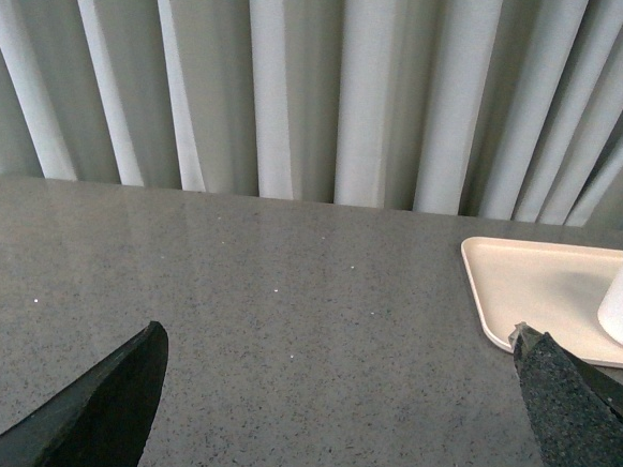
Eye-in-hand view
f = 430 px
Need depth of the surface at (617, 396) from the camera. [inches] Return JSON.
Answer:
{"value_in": 3}
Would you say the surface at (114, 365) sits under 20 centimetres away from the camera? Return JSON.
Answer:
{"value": true}
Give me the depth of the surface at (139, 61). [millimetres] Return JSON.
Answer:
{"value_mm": 649}
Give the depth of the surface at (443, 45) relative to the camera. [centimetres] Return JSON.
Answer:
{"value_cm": 58}
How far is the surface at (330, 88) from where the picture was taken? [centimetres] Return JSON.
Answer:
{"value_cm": 65}
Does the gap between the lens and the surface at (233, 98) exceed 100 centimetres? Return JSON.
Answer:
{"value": false}
